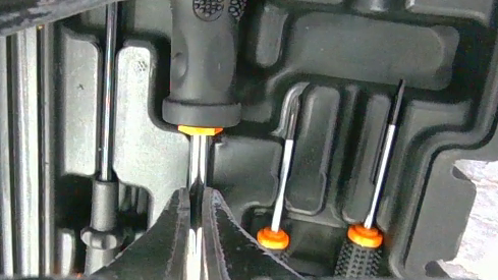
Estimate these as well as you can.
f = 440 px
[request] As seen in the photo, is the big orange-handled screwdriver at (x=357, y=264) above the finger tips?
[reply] No.
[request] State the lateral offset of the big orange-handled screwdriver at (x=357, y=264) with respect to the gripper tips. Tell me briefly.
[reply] Something like 53 millimeters to the right.
